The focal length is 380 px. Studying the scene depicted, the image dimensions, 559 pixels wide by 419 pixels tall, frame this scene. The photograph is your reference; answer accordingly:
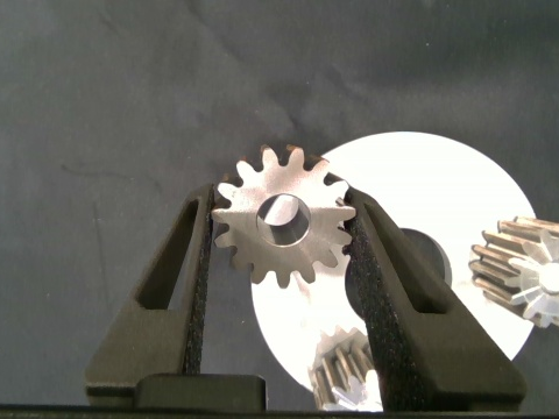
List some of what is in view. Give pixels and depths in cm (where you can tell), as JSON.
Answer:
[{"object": "gear", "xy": [283, 228]}, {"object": "white disc", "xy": [433, 185], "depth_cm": 18.1}]

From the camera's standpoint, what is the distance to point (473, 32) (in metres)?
0.183

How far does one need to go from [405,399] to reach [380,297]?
0.023m

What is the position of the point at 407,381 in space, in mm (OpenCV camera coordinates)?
(25, 33, 75)

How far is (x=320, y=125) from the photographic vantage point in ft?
0.596

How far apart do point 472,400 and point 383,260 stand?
3.6 cm

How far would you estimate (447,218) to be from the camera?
183 mm

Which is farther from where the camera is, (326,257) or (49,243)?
(49,243)

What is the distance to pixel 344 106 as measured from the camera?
0.596 feet

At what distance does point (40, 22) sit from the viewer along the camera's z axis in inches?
6.58

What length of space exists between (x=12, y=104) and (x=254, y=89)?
0.383ft

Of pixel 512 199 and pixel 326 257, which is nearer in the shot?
pixel 326 257

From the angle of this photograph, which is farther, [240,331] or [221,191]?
[240,331]

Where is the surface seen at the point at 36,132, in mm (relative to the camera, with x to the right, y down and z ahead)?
(-117, -37, 172)

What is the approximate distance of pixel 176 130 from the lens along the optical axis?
0.177m

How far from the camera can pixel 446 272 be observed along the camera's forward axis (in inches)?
7.54

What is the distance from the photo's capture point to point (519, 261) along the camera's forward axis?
0.158 meters

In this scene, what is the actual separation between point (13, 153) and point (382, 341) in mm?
183
